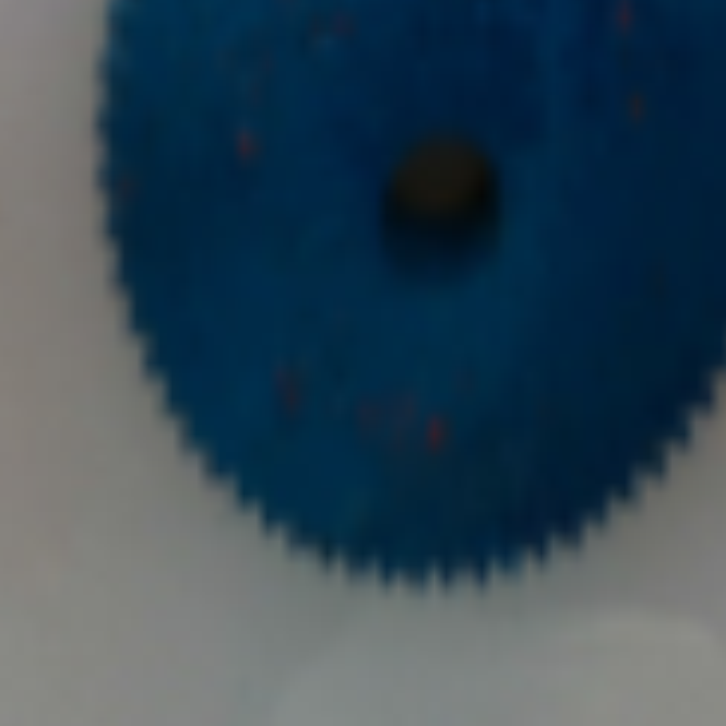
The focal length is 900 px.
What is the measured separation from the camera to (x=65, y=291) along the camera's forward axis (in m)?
0.30

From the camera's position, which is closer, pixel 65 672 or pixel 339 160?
pixel 339 160

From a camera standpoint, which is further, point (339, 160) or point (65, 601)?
point (65, 601)

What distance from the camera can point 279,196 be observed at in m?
0.25

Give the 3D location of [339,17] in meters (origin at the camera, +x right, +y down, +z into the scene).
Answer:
(-0.007, -0.094, 0.237)

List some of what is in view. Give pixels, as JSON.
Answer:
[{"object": "blue gear", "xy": [446, 208]}]

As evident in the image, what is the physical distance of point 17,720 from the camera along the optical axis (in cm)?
36.1

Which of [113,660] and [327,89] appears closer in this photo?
[327,89]

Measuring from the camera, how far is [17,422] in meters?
0.32

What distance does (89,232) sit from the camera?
0.30 meters

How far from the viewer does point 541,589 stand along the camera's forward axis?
0.963 ft

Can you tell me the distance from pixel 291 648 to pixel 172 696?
0.190 ft

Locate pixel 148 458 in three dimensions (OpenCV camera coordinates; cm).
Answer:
(-7.8, 3.4, 32.2)

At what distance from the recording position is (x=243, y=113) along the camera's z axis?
0.24 meters

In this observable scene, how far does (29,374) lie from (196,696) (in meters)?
0.14

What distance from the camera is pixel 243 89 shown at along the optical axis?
244 mm

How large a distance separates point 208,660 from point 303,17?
23.9cm

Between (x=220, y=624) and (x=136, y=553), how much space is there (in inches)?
1.66
